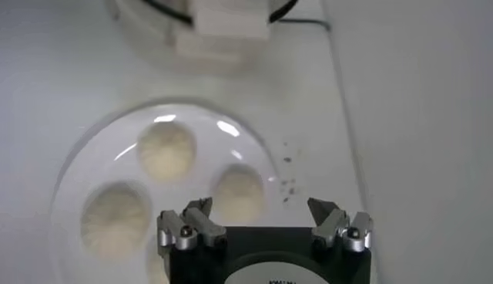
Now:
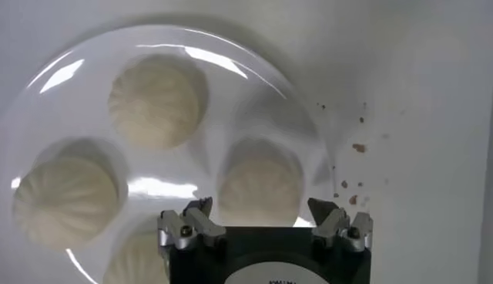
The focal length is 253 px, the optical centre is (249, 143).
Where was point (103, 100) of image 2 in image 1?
[131, 153]
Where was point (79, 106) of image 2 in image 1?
[115, 159]
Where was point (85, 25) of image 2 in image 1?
[112, 107]
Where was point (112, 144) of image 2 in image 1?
[139, 182]
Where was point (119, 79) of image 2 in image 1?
[145, 138]
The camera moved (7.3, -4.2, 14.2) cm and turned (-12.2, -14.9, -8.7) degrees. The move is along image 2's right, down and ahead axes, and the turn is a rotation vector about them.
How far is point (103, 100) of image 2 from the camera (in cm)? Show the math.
Same point in image 1: (131, 153)
Lens distortion: small
With the camera's turn undone = (131, 153) rotated by (12.2, 14.9, 8.7) degrees = (206, 88)
Shift in x = 206 − 103 = 103 px
Pixels from centre = 206 − 249 = -43 px
Depth = (focal length × move right − pixels from centre × move ahead) ÷ shift = (253 × 7.3 − (-43) × 14.2) ÷ 103 = (1846.9 − (-610.6)) ÷ 103 = 2457.5 ÷ 103 = 23.9 cm
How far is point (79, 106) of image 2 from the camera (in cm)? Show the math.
Same point in image 1: (115, 159)
Lens distortion: small
With the camera's turn undone = (115, 159) rotated by (12.2, 14.9, 8.7) degrees = (192, 92)
Shift in x = 192 − 79 = 113 px
Pixels from centre = 192 − 249 = -57 px
Depth = (focal length × move right − pixels from centre × move ahead) ÷ shift = (253 × 7.3 − (-57) × 14.2) ÷ 113 = (1846.9 − (-809.4)) ÷ 113 = 2656.3 ÷ 113 = 23.5 cm
